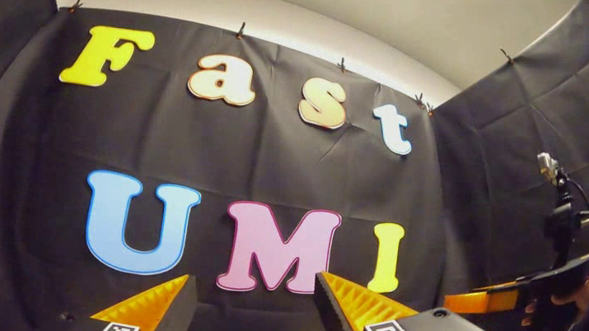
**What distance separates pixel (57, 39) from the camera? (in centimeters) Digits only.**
57.9

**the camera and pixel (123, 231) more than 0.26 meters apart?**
yes

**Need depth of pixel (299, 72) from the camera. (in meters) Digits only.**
1.005

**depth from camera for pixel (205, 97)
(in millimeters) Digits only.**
792

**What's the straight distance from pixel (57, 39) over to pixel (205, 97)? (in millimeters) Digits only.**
703

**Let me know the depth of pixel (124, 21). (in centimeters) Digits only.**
73.4

